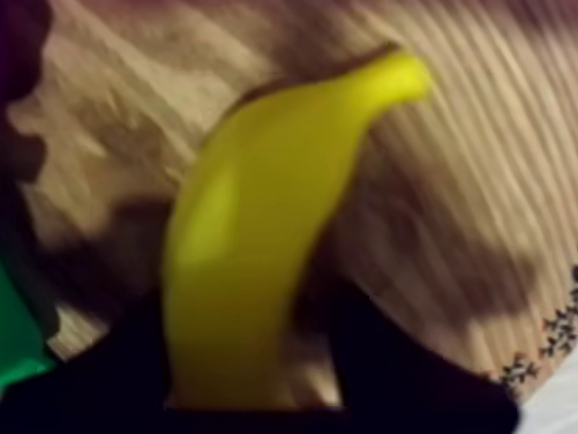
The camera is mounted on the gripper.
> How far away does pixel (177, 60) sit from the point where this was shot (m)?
0.106 metres
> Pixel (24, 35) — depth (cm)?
9.9 centimetres
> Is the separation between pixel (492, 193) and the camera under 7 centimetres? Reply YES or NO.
NO
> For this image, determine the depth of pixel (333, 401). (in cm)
14.4 centimetres
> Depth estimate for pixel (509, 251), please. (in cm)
12.5 centimetres
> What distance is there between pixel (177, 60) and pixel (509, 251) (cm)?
10.9 centimetres
